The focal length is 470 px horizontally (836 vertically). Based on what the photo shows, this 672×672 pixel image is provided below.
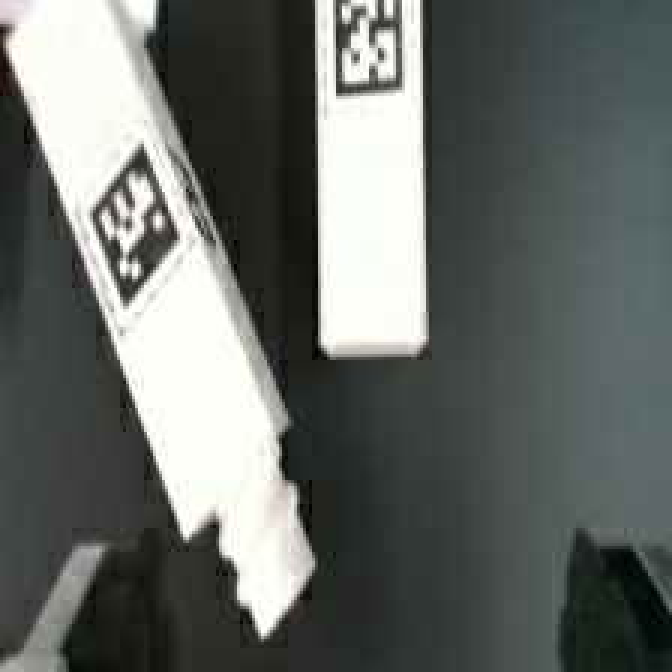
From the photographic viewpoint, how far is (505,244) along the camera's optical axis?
16.1cm

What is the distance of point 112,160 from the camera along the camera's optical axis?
140 millimetres

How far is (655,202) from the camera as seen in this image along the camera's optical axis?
15.9 cm

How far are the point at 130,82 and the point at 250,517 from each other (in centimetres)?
8.0

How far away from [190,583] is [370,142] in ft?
0.333

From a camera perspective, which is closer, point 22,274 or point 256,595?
point 256,595

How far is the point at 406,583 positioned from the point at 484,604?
25 mm

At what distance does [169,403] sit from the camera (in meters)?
0.134

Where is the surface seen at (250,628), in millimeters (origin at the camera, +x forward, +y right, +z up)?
(159, -30, -56)

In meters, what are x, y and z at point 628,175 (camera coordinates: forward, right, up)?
(0.160, 0.097, 0.029)

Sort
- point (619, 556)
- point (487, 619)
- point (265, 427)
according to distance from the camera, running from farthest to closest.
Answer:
point (487, 619) → point (265, 427) → point (619, 556)

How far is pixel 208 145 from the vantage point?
16.9 cm

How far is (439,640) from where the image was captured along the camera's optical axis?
155mm

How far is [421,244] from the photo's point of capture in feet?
0.432

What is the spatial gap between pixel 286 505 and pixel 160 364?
0.141ft

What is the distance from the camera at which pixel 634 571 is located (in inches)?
2.84

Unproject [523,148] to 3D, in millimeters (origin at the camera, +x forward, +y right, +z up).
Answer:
(163, 63, 35)

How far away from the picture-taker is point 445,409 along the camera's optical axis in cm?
16.0

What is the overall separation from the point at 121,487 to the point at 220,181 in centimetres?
6.9

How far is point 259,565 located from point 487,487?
0.248 feet

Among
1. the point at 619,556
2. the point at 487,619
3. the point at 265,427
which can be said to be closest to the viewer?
the point at 619,556

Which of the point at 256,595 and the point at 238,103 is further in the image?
the point at 238,103
